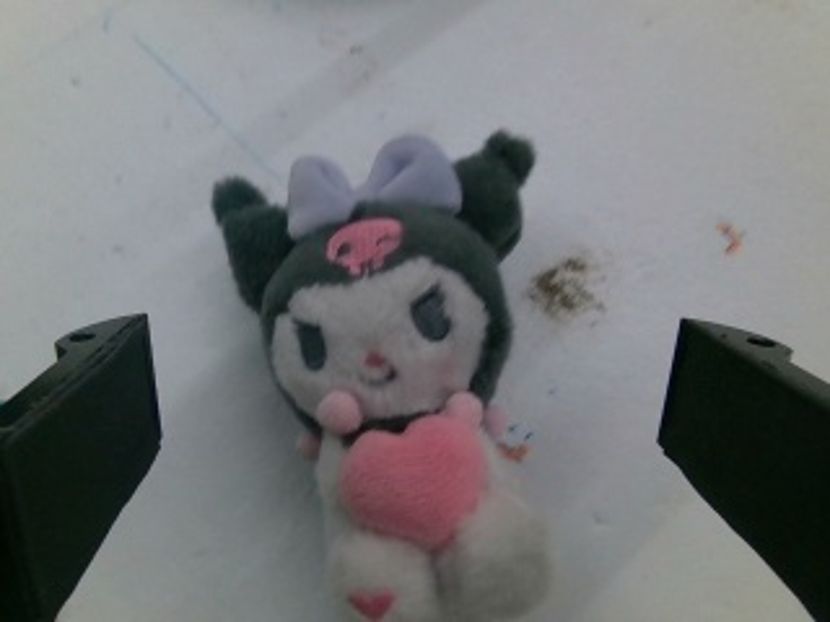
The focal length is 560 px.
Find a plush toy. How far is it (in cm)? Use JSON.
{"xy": [367, 265], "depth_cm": 12.8}
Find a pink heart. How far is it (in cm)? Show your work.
Location: (411, 472)
Endpoints: (351, 451), (478, 496)
Span in the image = √((478 − 351)² + (496 − 451)²) = 135 px
Real span ≈ 2.6 cm
Depth = focal length × real span / span in the image = 560 × 2.6 / 135 = 10.8 cm
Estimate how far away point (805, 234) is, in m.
0.172
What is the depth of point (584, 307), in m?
0.172
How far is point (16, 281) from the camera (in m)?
0.201
